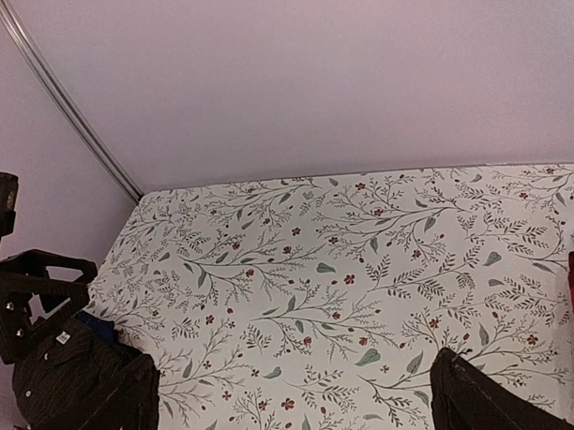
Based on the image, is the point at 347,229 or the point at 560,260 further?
the point at 347,229

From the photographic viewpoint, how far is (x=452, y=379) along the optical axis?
0.077m

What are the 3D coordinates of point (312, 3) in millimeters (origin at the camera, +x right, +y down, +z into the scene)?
(37, -310, 397)

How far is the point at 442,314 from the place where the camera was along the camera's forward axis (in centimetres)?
37.5

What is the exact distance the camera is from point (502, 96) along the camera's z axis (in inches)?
16.30

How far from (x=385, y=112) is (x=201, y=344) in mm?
489

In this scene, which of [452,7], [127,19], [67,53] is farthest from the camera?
[67,53]

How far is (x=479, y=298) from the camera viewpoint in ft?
1.200

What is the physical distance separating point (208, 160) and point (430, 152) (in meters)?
0.475

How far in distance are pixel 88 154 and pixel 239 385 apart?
69.8cm

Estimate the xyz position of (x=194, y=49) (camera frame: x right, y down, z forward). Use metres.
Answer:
(-0.165, -0.294, 0.499)

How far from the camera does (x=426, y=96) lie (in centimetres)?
46.4

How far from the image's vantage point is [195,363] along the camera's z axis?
0.449 meters

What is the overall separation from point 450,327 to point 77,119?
0.905 m

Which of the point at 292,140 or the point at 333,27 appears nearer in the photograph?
the point at 333,27

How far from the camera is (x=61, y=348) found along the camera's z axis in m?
0.434

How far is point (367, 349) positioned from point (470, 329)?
13.8cm

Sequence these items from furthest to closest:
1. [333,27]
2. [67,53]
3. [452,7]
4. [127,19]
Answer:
[67,53] > [127,19] > [333,27] > [452,7]

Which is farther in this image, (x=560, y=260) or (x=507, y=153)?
(x=507, y=153)

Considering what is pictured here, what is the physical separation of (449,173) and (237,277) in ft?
1.377

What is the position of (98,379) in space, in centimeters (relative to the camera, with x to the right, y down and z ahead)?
(-30.0, 26.4, 40.3)

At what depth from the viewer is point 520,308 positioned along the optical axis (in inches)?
13.03

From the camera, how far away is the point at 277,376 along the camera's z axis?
39.9cm
